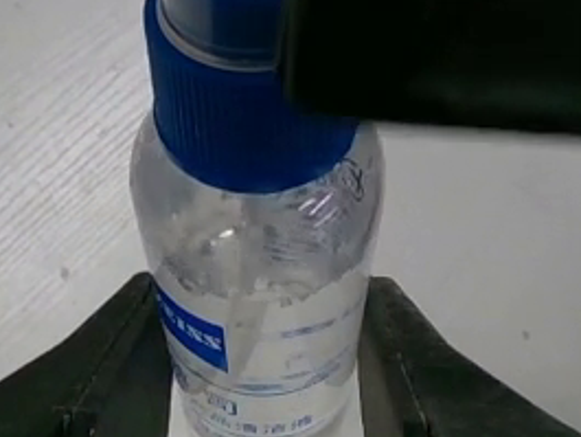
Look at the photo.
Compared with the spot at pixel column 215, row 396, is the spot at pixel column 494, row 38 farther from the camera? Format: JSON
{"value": false}

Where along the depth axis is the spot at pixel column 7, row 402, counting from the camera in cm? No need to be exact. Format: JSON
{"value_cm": 9}

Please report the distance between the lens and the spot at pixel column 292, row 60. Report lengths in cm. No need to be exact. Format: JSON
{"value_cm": 6}

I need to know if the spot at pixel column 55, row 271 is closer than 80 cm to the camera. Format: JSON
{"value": true}

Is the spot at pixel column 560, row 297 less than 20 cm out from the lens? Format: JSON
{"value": false}

